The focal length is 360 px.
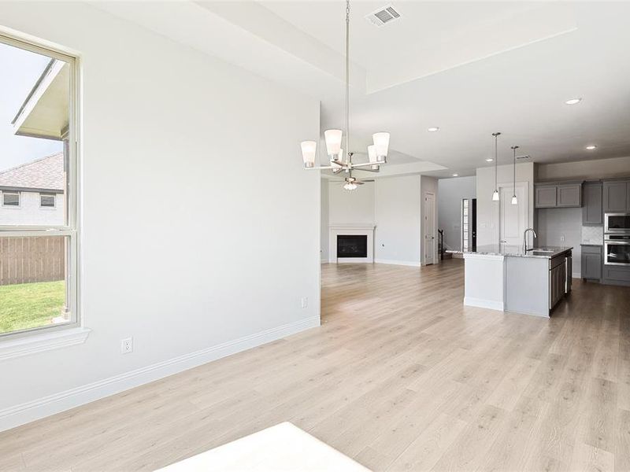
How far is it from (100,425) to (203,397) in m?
0.64

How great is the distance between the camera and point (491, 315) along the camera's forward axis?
4918 mm

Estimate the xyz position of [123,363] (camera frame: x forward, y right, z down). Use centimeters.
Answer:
(280, -147, 98)

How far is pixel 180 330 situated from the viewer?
3.14 metres

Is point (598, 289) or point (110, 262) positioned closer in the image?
point (110, 262)

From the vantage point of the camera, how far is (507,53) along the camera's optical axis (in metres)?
3.10

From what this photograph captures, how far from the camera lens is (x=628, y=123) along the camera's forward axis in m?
5.12

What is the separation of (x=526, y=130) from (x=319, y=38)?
12.9 feet

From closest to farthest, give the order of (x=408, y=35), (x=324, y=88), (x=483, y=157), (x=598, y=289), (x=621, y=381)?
(x=621, y=381) → (x=408, y=35) → (x=324, y=88) → (x=598, y=289) → (x=483, y=157)

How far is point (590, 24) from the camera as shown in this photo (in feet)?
8.64

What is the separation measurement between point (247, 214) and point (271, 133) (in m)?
0.93

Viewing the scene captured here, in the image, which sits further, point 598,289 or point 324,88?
point 598,289

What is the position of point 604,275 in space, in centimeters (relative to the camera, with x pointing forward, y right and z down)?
(727, 612, 84)

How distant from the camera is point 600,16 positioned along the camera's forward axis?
2.53 m

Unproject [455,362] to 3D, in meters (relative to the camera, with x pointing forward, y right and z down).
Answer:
(3.24, 1.30, 1.17)

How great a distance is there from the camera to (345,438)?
213 centimetres

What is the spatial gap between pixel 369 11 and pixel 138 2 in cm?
176

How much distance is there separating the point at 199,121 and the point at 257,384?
2300 mm

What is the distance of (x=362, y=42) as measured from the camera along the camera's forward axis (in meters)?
3.48

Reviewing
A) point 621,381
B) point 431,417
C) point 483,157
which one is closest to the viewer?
point 431,417

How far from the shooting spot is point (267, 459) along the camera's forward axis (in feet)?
3.61

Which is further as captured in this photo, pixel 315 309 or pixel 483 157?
pixel 483 157

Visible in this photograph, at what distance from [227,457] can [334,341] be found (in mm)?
2863
